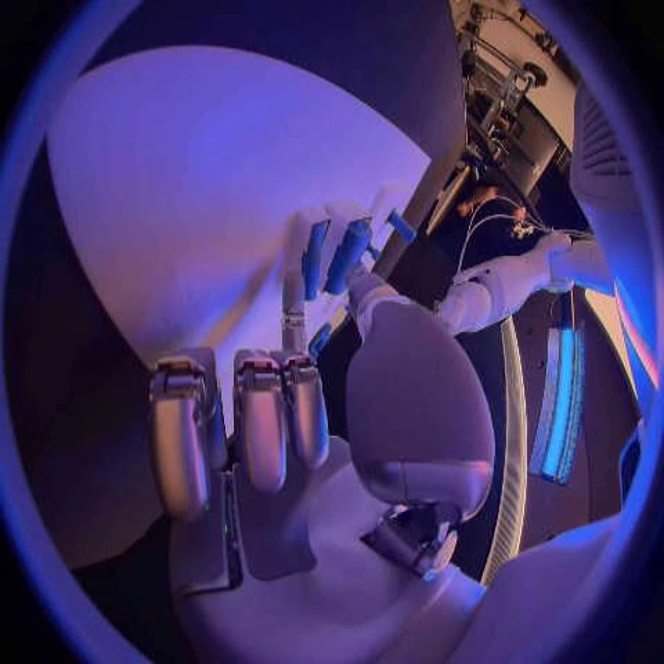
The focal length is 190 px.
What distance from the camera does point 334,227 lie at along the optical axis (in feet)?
0.413

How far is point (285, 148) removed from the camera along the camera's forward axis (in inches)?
2.84

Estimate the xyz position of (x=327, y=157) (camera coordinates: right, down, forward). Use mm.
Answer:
(0, -85, 94)

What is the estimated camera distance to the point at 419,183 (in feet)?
0.860

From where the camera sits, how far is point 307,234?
0.371ft

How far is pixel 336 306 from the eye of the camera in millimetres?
338

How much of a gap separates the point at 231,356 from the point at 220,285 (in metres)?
0.071

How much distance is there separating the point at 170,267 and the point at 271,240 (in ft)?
0.200

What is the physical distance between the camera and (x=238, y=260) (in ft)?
0.316

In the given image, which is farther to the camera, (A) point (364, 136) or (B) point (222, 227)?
(A) point (364, 136)

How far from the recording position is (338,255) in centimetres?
14.6

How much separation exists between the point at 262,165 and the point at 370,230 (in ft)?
0.332

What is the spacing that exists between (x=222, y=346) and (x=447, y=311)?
0.388 meters

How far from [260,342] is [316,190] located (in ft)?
0.411

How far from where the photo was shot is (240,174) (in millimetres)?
65

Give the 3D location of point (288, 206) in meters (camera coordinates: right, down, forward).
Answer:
(-0.023, -0.060, 0.100)

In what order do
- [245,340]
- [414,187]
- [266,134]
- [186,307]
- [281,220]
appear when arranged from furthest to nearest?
[414,187] → [245,340] → [281,220] → [186,307] → [266,134]

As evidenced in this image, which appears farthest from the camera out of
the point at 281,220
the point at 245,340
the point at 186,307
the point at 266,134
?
the point at 245,340

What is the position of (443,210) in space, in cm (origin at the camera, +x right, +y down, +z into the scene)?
(99.9, -82.8, 128.4)

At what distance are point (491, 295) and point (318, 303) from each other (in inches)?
15.11

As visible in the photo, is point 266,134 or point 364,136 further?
point 364,136

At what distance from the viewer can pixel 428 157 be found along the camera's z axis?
0.214 m

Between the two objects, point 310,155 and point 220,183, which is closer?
point 220,183
